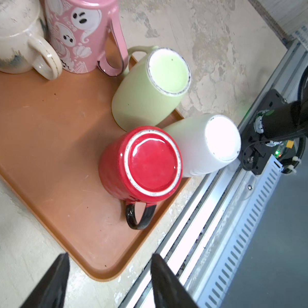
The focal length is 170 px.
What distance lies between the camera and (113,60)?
0.29 metres

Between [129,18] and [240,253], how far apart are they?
448mm

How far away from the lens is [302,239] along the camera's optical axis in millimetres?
429

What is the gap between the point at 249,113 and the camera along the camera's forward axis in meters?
0.43

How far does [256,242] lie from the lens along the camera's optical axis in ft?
1.23

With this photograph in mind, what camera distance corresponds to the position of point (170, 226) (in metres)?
0.30

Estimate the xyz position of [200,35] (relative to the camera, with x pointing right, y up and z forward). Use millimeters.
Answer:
(96, 240, 405)

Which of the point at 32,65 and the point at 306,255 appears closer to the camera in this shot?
the point at 32,65

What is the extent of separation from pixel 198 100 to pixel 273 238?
279 millimetres

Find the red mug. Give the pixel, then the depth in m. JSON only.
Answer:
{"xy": [150, 162], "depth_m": 0.197}

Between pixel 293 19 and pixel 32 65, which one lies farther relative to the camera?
pixel 293 19

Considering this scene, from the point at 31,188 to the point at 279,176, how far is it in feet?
1.55

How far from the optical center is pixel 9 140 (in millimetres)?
192

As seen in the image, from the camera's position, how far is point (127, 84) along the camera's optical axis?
0.22 meters

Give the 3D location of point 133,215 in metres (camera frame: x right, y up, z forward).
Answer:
(-0.031, -0.083, 0.252)

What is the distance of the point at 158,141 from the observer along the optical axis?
0.674 ft

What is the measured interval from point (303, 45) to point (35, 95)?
0.70m

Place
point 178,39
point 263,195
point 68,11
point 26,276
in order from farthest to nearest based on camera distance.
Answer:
point 263,195 > point 178,39 > point 26,276 > point 68,11
